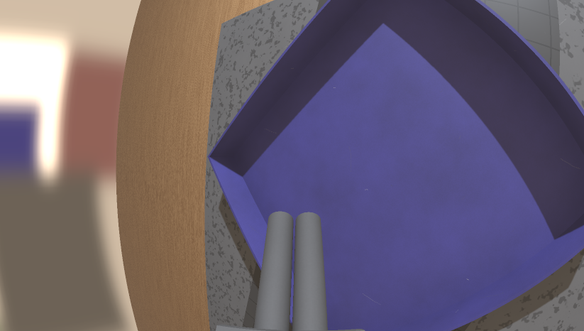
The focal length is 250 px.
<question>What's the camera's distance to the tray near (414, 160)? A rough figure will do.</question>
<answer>approx. 171 millimetres</answer>
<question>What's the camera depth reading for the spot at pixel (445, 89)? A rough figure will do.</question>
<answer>approx. 153 millimetres</answer>
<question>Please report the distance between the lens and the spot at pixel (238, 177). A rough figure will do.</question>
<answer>approx. 285 millimetres</answer>
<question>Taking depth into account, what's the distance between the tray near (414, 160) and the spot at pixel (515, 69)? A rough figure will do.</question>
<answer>approx. 107 millimetres</answer>
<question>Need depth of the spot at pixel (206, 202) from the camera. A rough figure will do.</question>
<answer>approx. 348 millimetres</answer>
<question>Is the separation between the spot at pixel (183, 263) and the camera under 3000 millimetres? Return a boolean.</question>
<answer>true</answer>
